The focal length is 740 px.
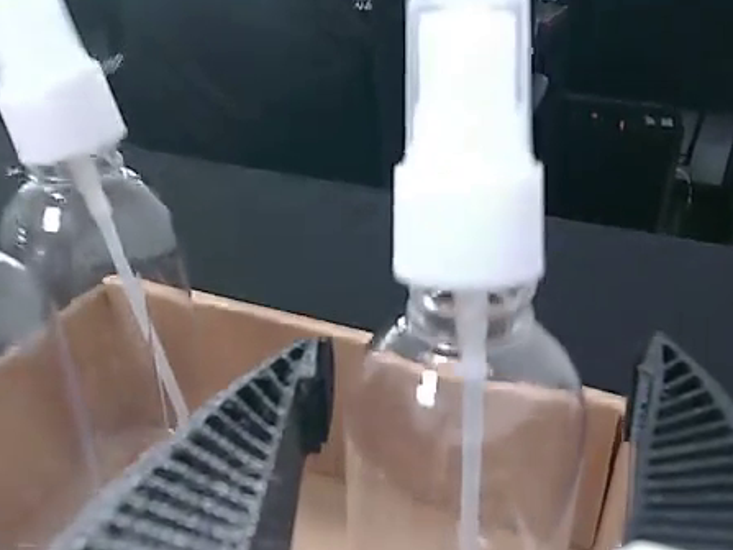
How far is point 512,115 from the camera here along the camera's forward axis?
11.3cm

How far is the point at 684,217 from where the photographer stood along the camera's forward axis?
68.90 inches

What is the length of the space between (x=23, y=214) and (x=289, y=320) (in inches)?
2.66

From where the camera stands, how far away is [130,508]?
9.1cm

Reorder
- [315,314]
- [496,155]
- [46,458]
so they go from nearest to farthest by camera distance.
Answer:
[496,155] < [46,458] < [315,314]

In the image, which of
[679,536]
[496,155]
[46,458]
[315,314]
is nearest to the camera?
[679,536]

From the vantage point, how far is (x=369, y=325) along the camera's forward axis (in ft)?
0.92

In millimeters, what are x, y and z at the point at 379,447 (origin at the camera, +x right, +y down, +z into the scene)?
(2, 29, 128)

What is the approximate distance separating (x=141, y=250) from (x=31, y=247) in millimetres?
22

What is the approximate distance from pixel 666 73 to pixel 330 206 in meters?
1.54

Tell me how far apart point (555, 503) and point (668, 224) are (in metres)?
1.74

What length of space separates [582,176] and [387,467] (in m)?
1.67

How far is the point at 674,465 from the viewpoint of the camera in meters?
0.09

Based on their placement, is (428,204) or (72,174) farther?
(72,174)

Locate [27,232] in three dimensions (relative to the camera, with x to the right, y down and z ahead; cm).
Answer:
(-7.0, -0.9, 15.9)

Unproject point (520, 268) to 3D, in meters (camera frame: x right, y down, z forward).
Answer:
(0.025, -0.001, 0.119)

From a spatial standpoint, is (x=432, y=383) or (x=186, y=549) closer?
(x=186, y=549)

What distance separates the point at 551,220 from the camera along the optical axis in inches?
13.58

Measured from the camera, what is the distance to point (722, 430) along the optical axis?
98mm

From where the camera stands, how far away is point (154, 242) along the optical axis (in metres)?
0.17

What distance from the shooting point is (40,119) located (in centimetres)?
14.7
